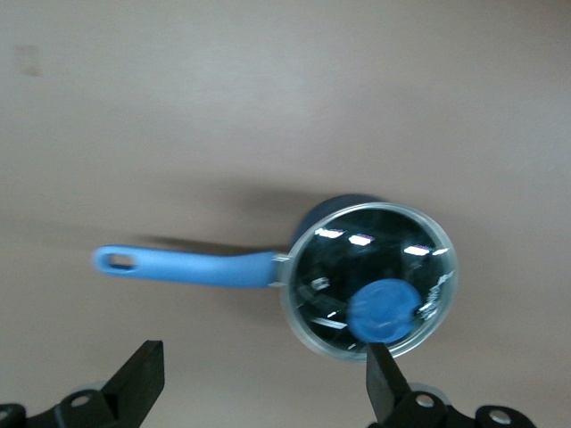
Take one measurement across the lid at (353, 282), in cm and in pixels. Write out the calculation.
True size ~ 17.1 cm
Edge pixels: (284, 292), (456, 269)
Size in pixels = sqrt((456 - 284)**2 + (292 - 269)**2) = 174 px
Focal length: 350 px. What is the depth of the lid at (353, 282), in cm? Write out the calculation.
Depth = focal length * true size / size in pixels = 350 * 17.1 / 174 = 34.4 cm
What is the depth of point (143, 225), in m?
0.406
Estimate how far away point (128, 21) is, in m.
0.354
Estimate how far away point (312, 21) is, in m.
0.361
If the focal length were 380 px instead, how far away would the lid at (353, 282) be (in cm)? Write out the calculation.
Depth = focal length * true size / size in pixels = 380 * 17.1 / 174 = 37.3 cm
